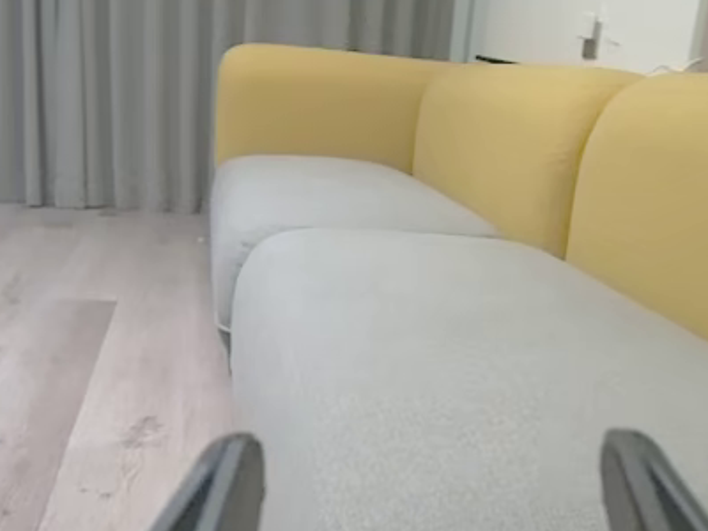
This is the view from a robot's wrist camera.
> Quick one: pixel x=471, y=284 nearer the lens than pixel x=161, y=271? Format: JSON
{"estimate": true}
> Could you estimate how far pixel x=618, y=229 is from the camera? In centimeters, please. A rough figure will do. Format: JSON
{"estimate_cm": 142}
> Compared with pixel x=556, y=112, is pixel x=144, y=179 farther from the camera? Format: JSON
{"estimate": true}
